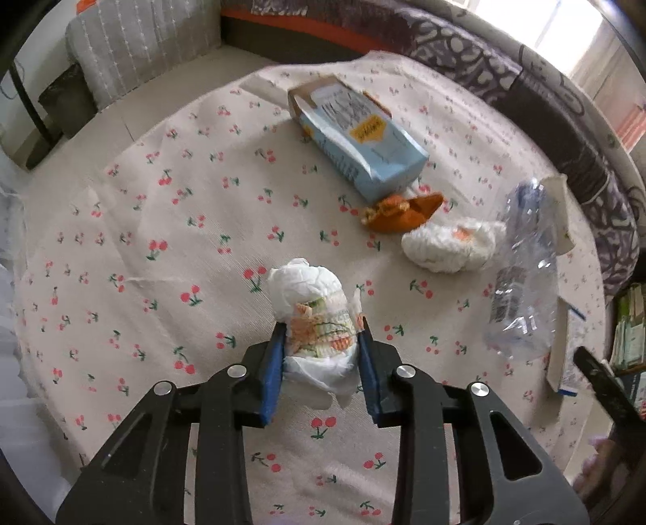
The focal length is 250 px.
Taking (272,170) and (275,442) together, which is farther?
(272,170)

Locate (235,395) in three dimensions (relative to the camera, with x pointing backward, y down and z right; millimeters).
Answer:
(-67, 41, -28)

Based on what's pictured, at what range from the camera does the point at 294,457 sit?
11.4cm

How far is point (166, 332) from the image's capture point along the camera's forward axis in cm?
13.0

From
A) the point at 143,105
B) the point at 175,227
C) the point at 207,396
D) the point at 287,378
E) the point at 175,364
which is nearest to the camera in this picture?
the point at 207,396

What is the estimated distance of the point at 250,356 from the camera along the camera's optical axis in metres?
0.087

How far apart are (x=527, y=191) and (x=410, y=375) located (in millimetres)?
217

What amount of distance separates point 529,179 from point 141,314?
1.382ft

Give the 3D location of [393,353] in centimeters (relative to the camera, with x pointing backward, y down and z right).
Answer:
(-9.1, 3.5, 2.8)

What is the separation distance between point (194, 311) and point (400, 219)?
0.146 metres

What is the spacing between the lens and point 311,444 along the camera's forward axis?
11.9 centimetres

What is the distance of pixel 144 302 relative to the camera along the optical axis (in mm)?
133

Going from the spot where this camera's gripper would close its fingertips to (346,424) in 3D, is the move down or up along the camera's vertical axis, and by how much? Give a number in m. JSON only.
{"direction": "down", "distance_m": 0.061}

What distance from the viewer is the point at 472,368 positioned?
5.77 inches

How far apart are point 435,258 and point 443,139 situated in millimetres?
160

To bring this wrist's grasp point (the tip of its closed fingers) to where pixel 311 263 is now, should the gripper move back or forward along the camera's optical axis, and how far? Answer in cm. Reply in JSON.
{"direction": "forward", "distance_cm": 2.8}

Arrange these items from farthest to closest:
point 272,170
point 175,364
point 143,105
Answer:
point 143,105
point 272,170
point 175,364

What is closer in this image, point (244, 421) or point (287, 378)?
point (244, 421)

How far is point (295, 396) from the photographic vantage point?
3.89 inches

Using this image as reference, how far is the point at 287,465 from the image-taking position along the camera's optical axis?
0.366 feet

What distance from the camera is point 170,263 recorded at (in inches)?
5.70

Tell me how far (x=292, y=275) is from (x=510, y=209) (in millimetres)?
214

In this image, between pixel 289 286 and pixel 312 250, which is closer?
pixel 289 286

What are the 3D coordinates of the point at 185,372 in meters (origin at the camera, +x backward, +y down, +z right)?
(-0.123, 0.066, -0.083)

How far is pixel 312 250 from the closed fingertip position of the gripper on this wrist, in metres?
0.054

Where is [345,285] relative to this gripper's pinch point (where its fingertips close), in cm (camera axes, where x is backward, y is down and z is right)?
(-2.6, -2.1, 1.5)

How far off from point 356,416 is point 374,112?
217 millimetres
